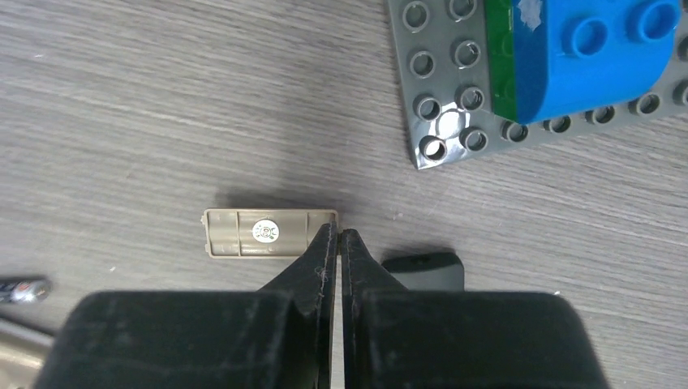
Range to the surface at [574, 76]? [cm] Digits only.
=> 9.3
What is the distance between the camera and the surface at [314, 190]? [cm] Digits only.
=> 15.5
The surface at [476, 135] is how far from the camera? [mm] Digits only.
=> 137
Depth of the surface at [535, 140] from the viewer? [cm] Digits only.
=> 13.8
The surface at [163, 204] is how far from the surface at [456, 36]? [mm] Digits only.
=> 140
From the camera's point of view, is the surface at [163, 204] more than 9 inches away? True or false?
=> False
